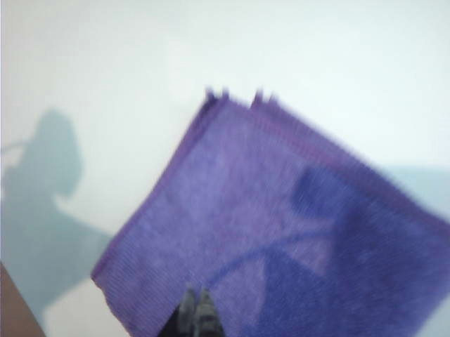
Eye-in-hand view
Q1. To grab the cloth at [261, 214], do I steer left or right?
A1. right

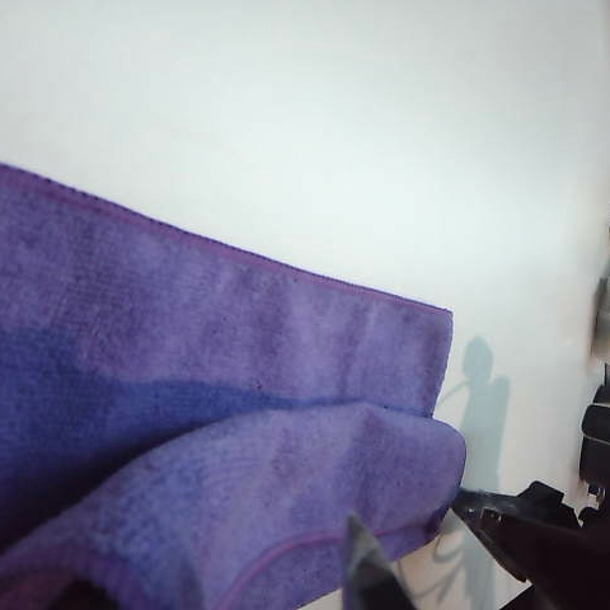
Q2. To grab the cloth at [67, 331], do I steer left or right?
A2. left

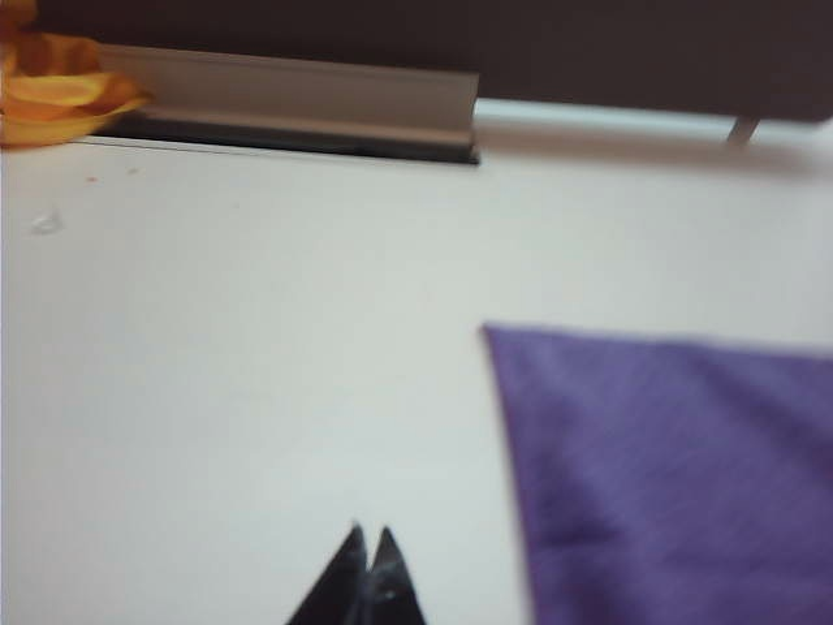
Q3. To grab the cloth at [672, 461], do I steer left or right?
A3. right

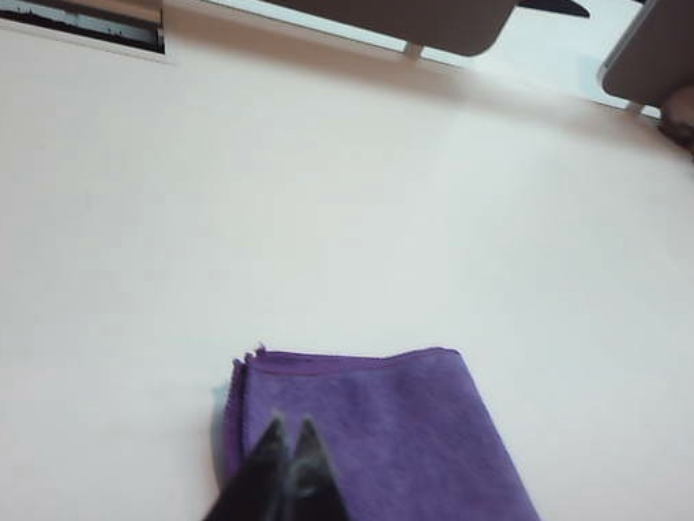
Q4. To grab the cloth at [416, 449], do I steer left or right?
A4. right

